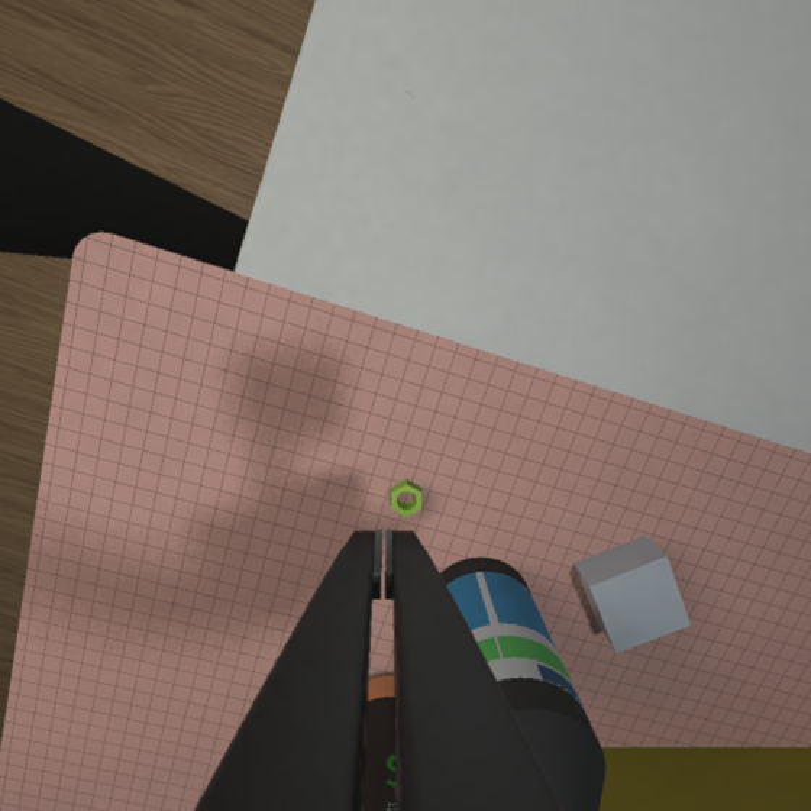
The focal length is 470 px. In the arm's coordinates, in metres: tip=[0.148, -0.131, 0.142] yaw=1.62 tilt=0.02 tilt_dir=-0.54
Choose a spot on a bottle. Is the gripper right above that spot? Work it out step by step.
Bottle: at (530, 677)
Going straight down, the gripper lands at: (388, 425)
Offset right in the picture ≈ 0.059 m
Offset up in the picture ≈ -0.078 m
Picture right, in the arm's axes = (cos(yaw), sin(yaw)) = (cos(1.62), sin(1.62)) = (-0.049, 0.999)
Picture up, in the arm's axes = (-sin(yaw), cos(yaw)) = (-0.999, -0.049)
Move = offset right × picture right + offset up × picture up = 0.059 × (-0.049, 0.999) + (-0.078) × (-0.999, -0.049) = (0.075, 0.063) m
Target = tip + move = (0.148, -0.131) + (0.075, 0.063) = (0.223, -0.068) m
Distance to move = √(0.075² + 0.063²) = 0.098 m
Lined up (within 0.02 m)? 0.098 ≥ 0.02, so no
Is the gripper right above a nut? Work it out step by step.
Nut: at (409, 506)
Going straight down, the gripper lands at: (388, 425)
Offset right in the picture ≈ 0.013 m
Offset up in the picture ≈ -0.045 m
Picture right, in the arm's axes = (cos(yaw), sin(yaw)) = (cos(1.62), sin(1.62)) = (-0.049, 0.999)
Picture up, in the arm's axes = (-sin(yaw), cos(yaw)) = (-0.999, -0.049)
Move = offset right × picture right + offset up × picture up = 0.013 × (-0.049, 0.999) + (-0.045) × (-0.999, -0.049) = (0.044, 0.015) m
Target = tip + move = (0.148, -0.131) + (0.044, 0.015) = (0.192, -0.116) m
Distance to move = √(0.044² + 0.015²) = 0.046 m
Lined up (within 0.02 m)? 0.046 ≥ 0.02, so no
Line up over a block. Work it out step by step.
Block: at (633, 593)
Going straight down, the gripper lands at: (388, 425)
Offset right in the picture ≈ 0.134 m
Offset up in the picture ≈ -0.085 m
Picture right, in the arm's axes = (cos(yaw), sin(yaw)) = (cos(1.62), sin(1.62)) = (-0.049, 0.999)
Picture up, in the arm's axes = (-sin(yaw), cos(yaw)) = (-0.999, -0.049)
Move = offset right × picture right + offset up × picture up = 0.134 × (-0.049, 0.999) + (-0.085) × (-0.999, -0.049) = (0.078, 0.138) m
Target = tip + move = (0.148, -0.131) + (0.078, 0.138) = (0.226, 0.007) m
Distance to move = √(0.078² + 0.138²) = 0.159 m
Lined up already (within 0.02 m)? 0.159 ≥ 0.02, so no
